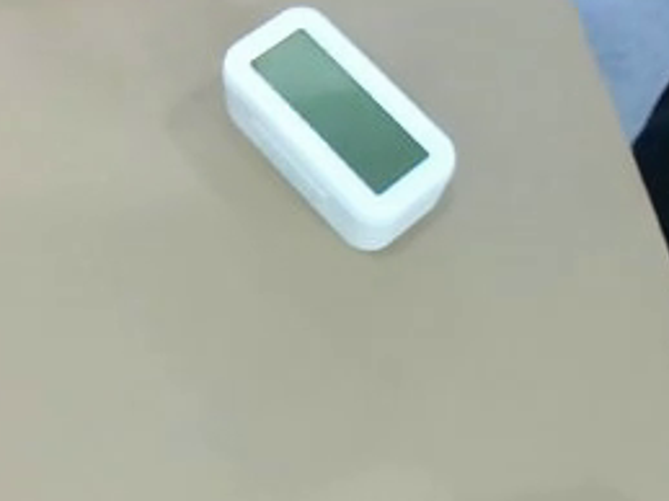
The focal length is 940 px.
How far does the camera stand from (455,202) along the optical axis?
54.8 cm

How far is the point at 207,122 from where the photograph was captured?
557 millimetres

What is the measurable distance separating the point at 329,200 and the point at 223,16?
15.7 centimetres

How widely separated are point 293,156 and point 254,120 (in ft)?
0.11

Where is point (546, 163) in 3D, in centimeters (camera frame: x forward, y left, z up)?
(56.2, -12.8, 5.3)

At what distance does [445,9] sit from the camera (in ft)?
1.97

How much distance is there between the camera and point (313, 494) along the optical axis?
18.93 inches

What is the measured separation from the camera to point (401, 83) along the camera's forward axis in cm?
57.6

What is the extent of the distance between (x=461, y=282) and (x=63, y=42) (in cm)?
28.9

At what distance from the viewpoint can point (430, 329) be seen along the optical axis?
1.702ft

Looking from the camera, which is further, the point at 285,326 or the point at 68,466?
the point at 285,326

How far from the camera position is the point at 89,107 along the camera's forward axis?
0.56 m

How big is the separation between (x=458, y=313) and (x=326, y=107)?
0.14m

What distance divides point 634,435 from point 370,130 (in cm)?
22.4

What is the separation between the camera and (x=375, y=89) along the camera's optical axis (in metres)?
0.52

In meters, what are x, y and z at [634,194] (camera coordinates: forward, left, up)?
(0.559, -0.183, 0.035)

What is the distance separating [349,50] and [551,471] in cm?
26.0

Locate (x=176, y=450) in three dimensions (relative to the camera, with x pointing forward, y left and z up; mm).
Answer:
(485, 83, -105)

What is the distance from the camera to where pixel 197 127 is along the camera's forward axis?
1.822 ft
